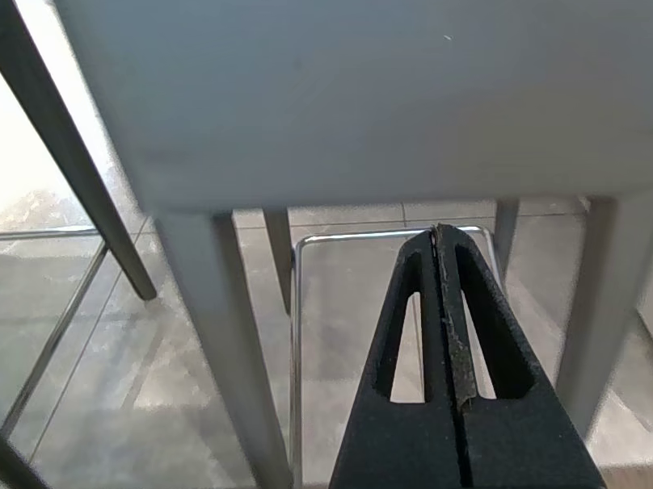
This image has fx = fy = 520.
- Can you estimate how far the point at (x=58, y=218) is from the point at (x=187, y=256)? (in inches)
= 42.7
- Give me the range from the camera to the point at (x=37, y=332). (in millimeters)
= 1057
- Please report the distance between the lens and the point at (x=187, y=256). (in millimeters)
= 401
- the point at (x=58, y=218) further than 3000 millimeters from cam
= no
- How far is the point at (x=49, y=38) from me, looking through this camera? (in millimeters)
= 2316
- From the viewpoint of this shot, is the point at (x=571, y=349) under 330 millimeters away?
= no
